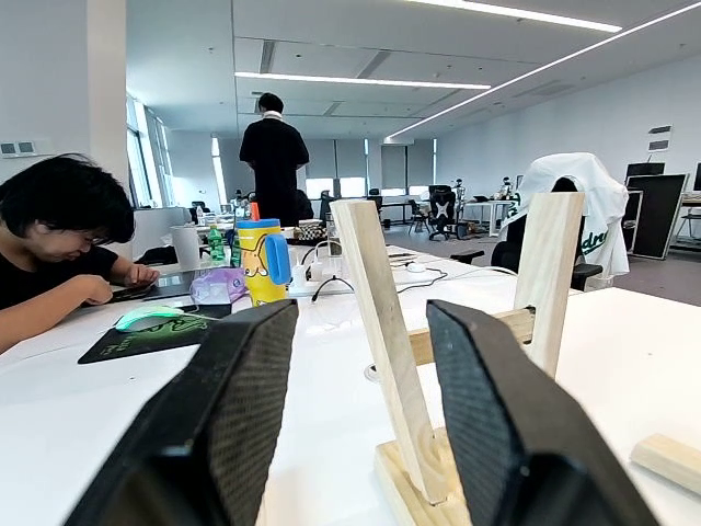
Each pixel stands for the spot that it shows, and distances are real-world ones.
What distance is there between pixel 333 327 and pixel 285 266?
0.150m

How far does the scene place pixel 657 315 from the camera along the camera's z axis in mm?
595

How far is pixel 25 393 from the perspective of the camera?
458 mm

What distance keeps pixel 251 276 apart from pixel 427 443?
525 millimetres

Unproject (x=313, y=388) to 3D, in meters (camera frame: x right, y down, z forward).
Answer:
(-0.058, 0.134, 0.435)

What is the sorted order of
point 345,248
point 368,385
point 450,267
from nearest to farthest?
point 345,248
point 368,385
point 450,267

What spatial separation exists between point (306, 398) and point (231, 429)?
374 millimetres

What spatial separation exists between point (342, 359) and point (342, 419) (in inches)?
5.54

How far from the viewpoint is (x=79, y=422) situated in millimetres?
392

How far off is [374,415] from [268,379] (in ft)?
1.059

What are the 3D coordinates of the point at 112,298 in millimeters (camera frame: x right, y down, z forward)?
(-655, 33, 887)

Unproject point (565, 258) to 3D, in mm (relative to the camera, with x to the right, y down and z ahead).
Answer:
(158, -21, 253)

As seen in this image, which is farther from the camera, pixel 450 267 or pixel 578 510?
pixel 450 267

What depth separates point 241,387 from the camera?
64 mm

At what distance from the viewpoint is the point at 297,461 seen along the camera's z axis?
1.028 ft

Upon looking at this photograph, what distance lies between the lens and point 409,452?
239 mm

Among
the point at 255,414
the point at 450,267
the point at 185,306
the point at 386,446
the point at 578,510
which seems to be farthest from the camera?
the point at 450,267

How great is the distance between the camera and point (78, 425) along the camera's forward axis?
385 mm

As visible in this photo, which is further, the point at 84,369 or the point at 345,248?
the point at 84,369

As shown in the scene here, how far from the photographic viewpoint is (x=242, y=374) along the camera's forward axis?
0.065 m

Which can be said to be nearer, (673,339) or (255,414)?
(255,414)

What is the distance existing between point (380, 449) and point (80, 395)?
1.405 feet

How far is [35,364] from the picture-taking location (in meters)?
0.553
